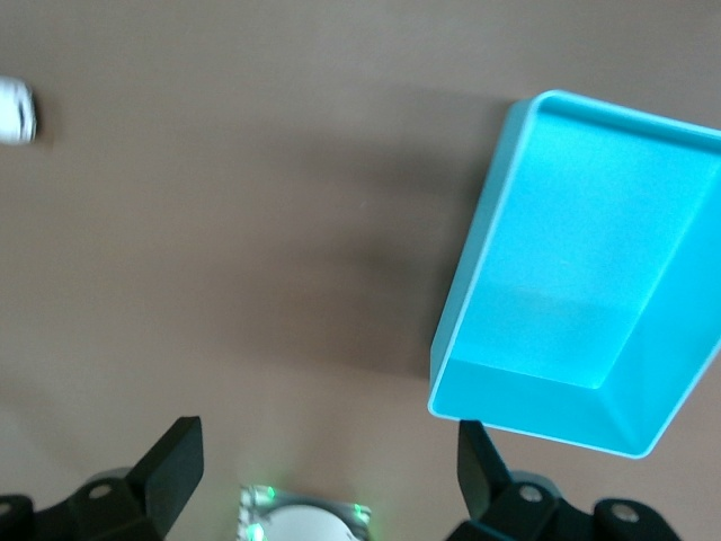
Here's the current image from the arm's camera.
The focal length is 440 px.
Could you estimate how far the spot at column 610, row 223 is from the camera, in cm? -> ~45.4 centimeters.
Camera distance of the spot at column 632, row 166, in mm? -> ~429 millimeters.
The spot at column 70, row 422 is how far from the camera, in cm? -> ~62.4 centimeters.
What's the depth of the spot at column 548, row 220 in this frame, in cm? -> ~45.8 centimeters.
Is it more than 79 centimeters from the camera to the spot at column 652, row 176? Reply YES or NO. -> NO.
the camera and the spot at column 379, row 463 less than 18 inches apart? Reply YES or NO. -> NO.
